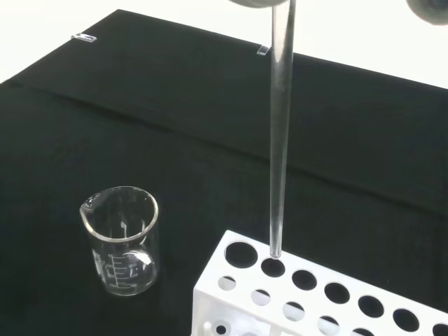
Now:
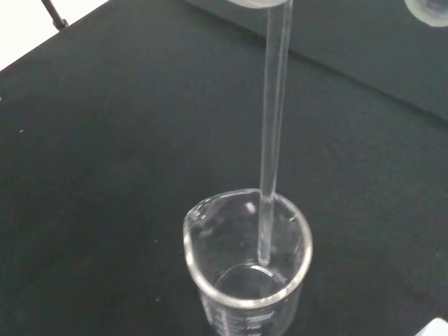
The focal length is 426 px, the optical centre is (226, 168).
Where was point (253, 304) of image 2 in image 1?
[128, 238]
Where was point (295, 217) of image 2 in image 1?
[148, 197]
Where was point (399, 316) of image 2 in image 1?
hidden
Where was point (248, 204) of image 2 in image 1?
[118, 197]
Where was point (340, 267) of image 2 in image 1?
[185, 239]
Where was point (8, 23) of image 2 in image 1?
out of view
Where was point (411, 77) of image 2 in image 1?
[218, 126]
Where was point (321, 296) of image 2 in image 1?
[175, 257]
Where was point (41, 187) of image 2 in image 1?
out of view
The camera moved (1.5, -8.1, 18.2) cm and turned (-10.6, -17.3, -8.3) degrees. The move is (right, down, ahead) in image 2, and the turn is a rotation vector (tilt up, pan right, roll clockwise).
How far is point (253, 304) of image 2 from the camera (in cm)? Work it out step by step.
In image 1: (128, 238)
Lens distortion: small
Without the rotation = (128, 238) rotated by (10.6, 17.3, 8.3) degrees = (256, 152)
Disparity in y = 152 - 304 = -152 px
Pixels from centre = 152 - 168 = -16 px
Depth = (focal length * move down - pixels from centre * move ahead) / disparity = (426 * (-8.1) - (-16) * 18.2) / (-152) = (-3450.6 - (-291.2)) / (-152) = -3159.4 / (-152) = 20.8 cm
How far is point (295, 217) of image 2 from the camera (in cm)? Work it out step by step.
In image 1: (148, 197)
Lens distortion: small
Without the rotation = (148, 197) rotated by (10.6, 17.3, 8.3) degrees = (280, 116)
Disparity in y = 116 - 217 = -101 px
Pixels from centre = 116 - 168 = -52 px
Depth = (focal length * move down - pixels from centre * move ahead) / disparity = (426 * (-8.1) - (-52) * 18.2) / (-101) = (-3450.6 - (-946.4)) / (-101) = -2504.2 / (-101) = 24.8 cm
